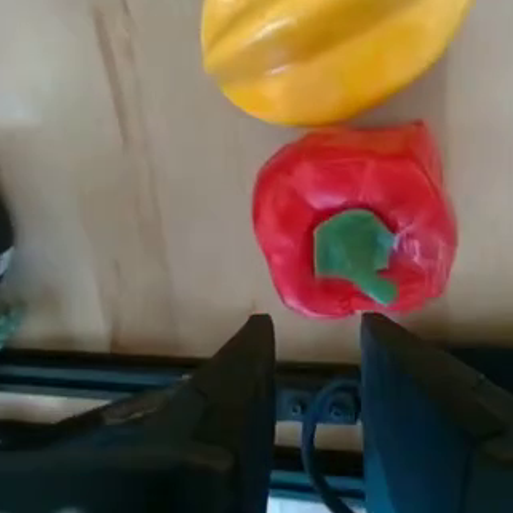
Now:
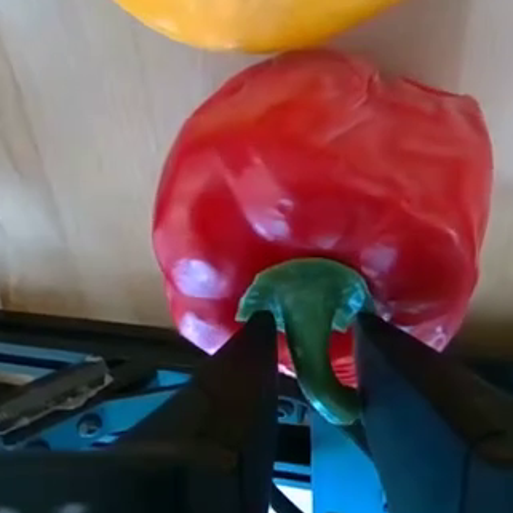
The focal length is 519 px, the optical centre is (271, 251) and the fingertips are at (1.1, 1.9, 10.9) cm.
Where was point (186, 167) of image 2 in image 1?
[266, 187]
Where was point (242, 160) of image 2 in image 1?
[298, 169]
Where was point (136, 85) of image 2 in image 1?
[234, 165]
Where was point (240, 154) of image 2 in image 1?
[297, 166]
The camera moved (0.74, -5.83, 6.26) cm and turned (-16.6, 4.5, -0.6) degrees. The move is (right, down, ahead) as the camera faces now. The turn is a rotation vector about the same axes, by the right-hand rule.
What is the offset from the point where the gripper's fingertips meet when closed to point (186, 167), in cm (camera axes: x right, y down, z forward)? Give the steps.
Same point in image 1: (266, 187)
Lens distortion: small
With the camera's turn undone = (266, 187) rotated by (16.6, -4.5, 0.6) degrees = (224, 23)
Shift in y = 23 − 167 = -144 px
Pixels from centre = 23 − 251 = -228 px
Depth = (focal length × move down − pixels from centre × move ahead) ÷ shift = (519 × (-5.83) − (-228) × 6.26) ÷ (-144) = (-3025.77 − (-1427.28)) ÷ (-144) = -1598.49 ÷ (-144) = 11.1 cm
Right of the camera = (x − centre x) × depth ÷ focal length = (186 − 271) × 11.1 ÷ 519 = -1.8 cm
Down from the camera = (y − centre y) × depth ÷ focal length = (167 − 251) × 11.1 ÷ 519 = -1.8 cm
From the fingertips = (right, down, depth) − fingertips = (-1.8, -1.8, 11.1) − (1.1, 1.9, 10.9) = (-2.9, -3.7, 0.2) cm
Between the fingers? no
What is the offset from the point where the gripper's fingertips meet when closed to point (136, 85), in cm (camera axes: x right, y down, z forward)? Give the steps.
Same point in image 1: (234, 165)
Lens distortion: small
With the camera's turn undone = (234, 165) rotated by (16.6, -4.5, 0.6) degrees = (189, -5)
Shift in y = -5 − 85 = -90 px
Pixels from centre = -5 − 251 = -256 px
Depth = (focal length × move down − pixels from centre × move ahead) ÷ shift = (519 × (-5.83) − (-256) × 6.26) ÷ (-90) = (-3025.77 − (-1602.56)) ÷ (-90) = -1423.21 ÷ (-90) = 15.8 cm
Right of the camera = (x − centre x) × depth ÷ focal length = (136 − 271) × 15.8 ÷ 519 = -4.1 cm
Down from the camera = (y − centre y) × depth ÷ focal length = (85 − 251) × 15.8 ÷ 519 = -5.1 cm
From the fingertips = (right, down, depth) − fingertips = (-4.1, -5.1, 15.8) − (1.1, 1.9, 10.9) = (-5.2, -7.0, 4.9) cm
Between the fingers? no
